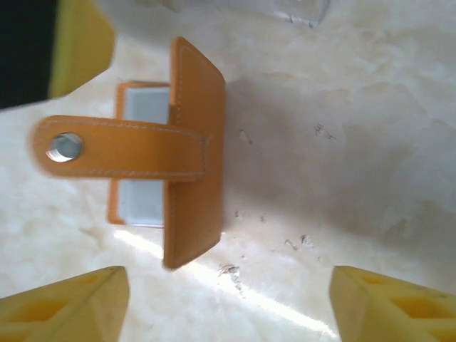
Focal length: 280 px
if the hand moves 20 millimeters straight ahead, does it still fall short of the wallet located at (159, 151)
yes
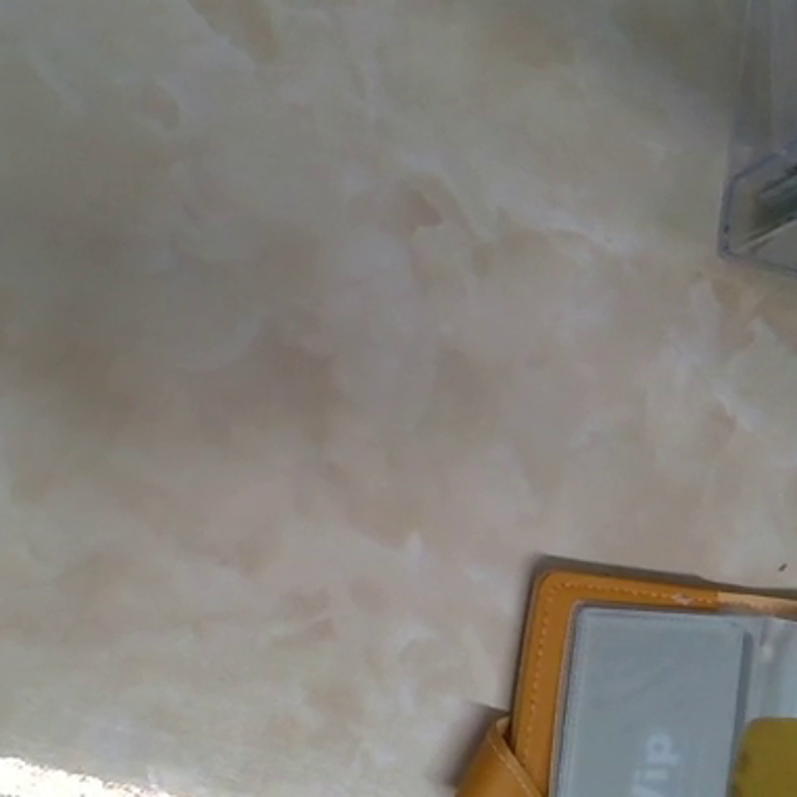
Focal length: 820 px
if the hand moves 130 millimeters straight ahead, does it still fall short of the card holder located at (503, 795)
no
